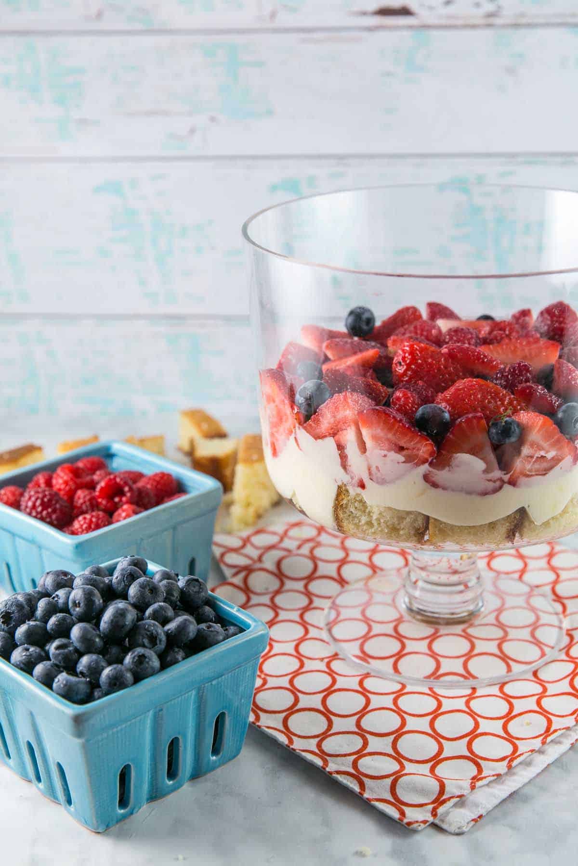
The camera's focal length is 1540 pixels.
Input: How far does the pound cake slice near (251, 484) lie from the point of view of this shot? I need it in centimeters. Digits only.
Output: 94.5
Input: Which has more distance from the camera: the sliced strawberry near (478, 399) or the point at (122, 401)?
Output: point at (122, 401)
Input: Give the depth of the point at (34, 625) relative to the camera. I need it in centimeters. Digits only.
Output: 69.3
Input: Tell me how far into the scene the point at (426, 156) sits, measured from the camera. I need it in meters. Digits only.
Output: 1.073
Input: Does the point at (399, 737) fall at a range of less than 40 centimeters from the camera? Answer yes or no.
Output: No.
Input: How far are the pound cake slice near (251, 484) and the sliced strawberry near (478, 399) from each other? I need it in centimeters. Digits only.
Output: 26.5
